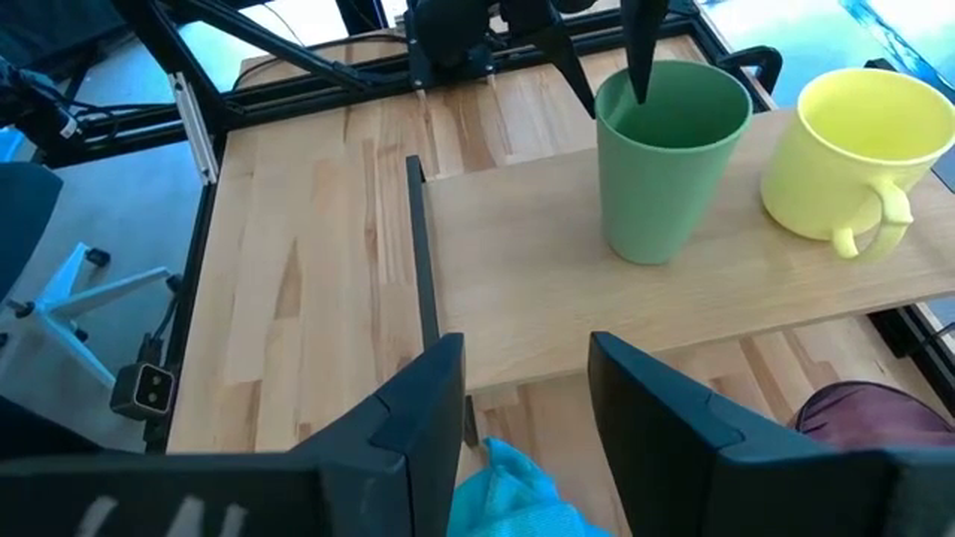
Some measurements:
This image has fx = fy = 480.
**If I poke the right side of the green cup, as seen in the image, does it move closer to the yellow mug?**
no

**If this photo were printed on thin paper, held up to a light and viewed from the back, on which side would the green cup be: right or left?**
left

